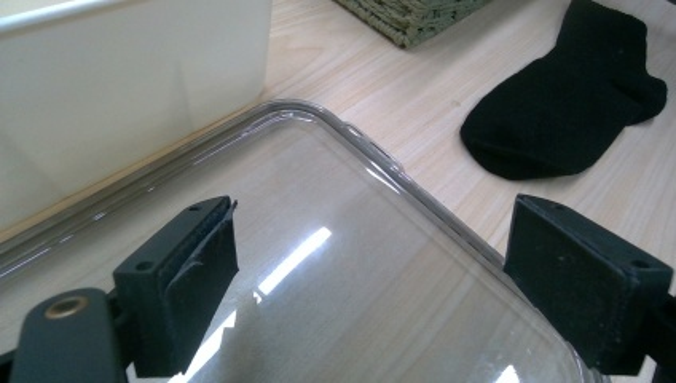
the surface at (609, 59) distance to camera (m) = 0.27
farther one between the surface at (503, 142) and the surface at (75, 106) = surface at (503, 142)
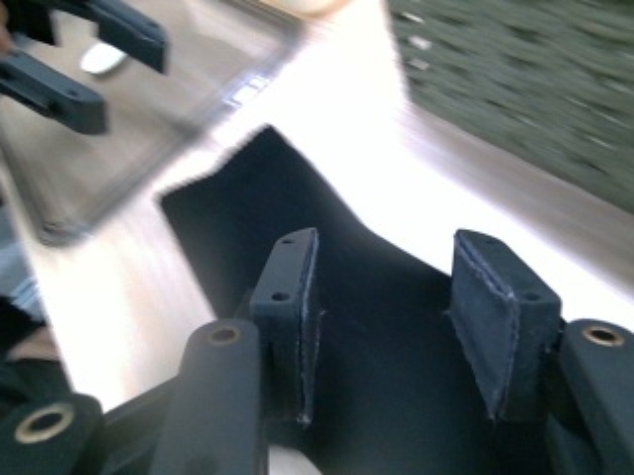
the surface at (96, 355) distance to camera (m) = 0.20
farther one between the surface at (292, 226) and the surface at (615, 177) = surface at (292, 226)
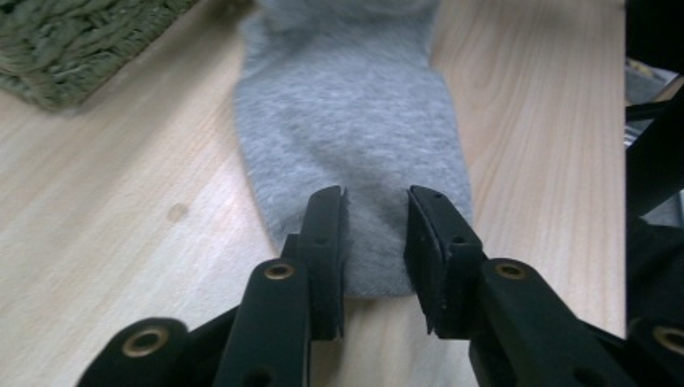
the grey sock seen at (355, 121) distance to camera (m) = 0.12
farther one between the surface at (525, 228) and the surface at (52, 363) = surface at (525, 228)
